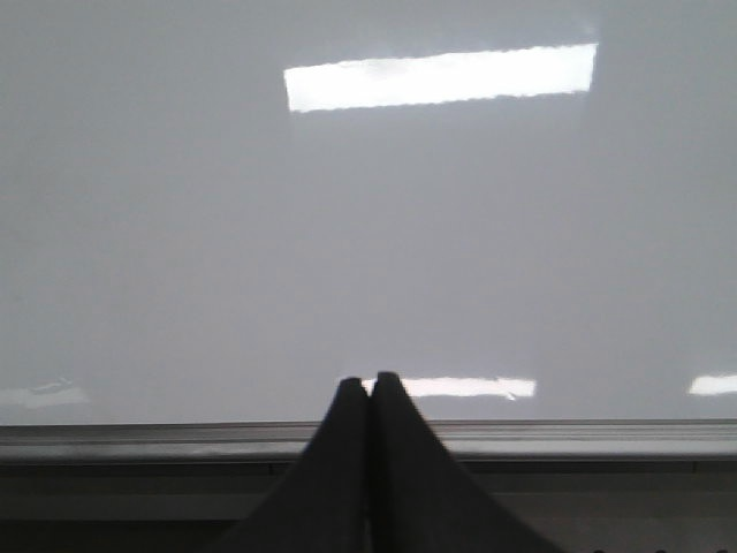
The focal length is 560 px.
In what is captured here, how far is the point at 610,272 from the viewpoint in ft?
1.055

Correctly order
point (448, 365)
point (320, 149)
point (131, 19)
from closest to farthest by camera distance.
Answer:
point (448, 365) < point (320, 149) < point (131, 19)

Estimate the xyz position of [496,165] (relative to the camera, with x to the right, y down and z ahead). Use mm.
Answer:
(75, -60, 341)

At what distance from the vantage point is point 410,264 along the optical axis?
334mm

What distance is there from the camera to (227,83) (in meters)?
0.372

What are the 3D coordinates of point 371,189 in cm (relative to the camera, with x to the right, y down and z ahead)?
(-0.1, -4.6, 34.6)

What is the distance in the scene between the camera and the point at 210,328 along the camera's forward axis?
0.336m

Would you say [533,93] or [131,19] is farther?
[131,19]

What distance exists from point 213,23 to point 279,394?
0.820ft

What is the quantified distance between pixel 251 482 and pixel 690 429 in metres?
0.242

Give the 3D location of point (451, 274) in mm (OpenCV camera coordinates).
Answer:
(46, 6, 330)

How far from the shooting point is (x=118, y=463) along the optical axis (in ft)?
1.046

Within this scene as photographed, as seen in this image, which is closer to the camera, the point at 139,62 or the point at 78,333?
the point at 78,333

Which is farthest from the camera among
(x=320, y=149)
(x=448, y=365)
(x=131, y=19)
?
(x=131, y=19)

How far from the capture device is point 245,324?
33.5 centimetres

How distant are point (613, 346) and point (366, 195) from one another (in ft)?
0.543

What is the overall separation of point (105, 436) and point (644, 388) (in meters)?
0.303

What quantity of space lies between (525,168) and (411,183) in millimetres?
69

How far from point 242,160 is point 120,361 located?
0.142 meters

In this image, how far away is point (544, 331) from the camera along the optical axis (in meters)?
0.319

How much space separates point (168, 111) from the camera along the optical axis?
1.220ft

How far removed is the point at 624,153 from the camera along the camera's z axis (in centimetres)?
33.5
